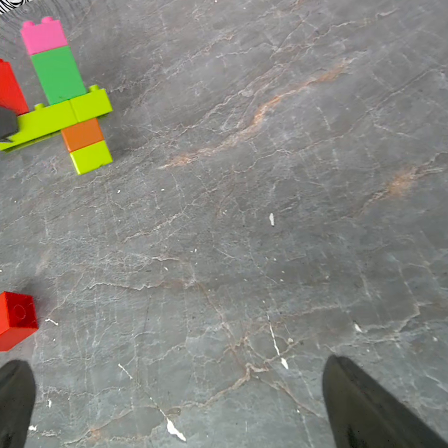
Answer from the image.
If the gripper were to line up with the long lime green brick located at (49, 122), would it shift left or right? -> I'm going with left.
Is the long lime green brick located at (49, 122) beyond where the jaws end up after a 0.4 m advance along their pointing direction? Yes or no? -> no
